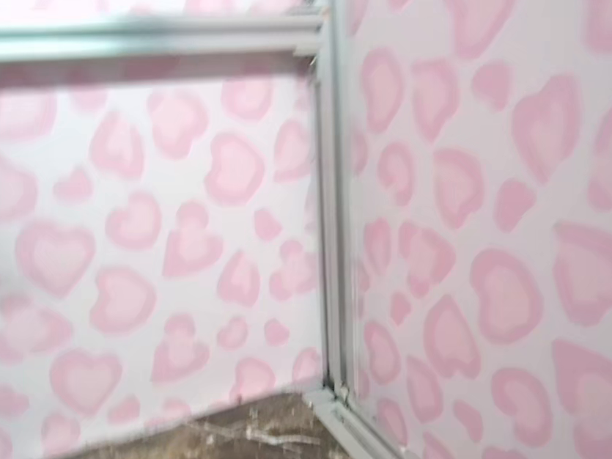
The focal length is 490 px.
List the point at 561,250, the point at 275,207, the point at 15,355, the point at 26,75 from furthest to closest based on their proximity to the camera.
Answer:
1. the point at 275,207
2. the point at 15,355
3. the point at 26,75
4. the point at 561,250

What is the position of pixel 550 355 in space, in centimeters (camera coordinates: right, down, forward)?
(17.2, 8.5, 35.9)

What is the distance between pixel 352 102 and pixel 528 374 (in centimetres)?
29.7

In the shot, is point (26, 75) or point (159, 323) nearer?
point (26, 75)

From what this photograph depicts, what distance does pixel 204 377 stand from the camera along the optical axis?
57.4cm

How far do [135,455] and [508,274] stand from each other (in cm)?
38.1

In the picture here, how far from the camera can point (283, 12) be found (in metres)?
0.498

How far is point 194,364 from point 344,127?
0.305 metres

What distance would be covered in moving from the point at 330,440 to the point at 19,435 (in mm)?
334

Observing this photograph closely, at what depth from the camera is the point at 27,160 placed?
0.459 metres

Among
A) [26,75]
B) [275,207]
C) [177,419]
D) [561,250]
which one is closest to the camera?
[561,250]

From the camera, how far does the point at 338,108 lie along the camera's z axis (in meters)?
0.543

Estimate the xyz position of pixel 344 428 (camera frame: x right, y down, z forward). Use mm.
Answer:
(39, 197, 504)

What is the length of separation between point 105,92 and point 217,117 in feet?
0.376

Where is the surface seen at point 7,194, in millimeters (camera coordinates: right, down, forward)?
(-287, -30, 455)

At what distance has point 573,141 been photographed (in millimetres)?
325

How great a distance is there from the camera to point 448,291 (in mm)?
442

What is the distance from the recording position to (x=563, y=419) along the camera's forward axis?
0.352 meters

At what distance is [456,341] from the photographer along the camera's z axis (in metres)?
0.441

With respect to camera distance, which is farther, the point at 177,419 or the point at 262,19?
the point at 177,419

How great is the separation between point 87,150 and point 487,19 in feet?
1.189

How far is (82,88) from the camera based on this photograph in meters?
0.472
